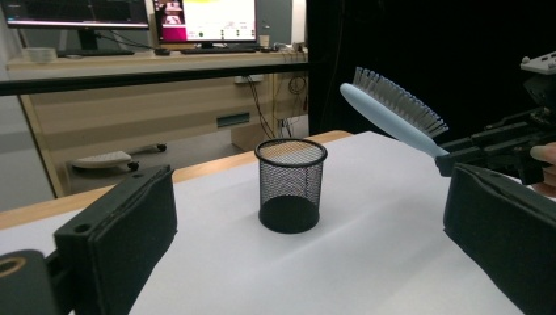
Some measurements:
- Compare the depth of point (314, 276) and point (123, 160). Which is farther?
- point (123, 160)
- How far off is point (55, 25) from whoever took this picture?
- 4.5 feet
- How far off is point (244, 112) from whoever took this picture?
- 5.6 feet
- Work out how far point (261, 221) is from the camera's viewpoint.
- 1.2 feet
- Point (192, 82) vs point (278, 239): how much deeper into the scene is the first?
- 3.6 feet
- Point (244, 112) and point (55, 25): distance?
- 3.3 feet
